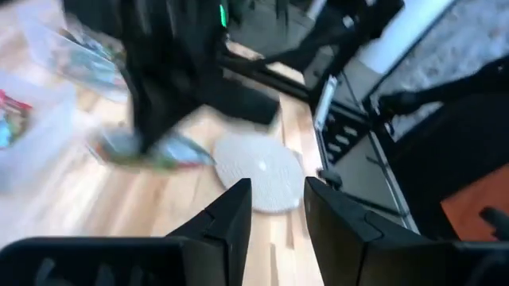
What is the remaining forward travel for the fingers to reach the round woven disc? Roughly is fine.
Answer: Roughly 38cm.
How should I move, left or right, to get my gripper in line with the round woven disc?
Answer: Left.
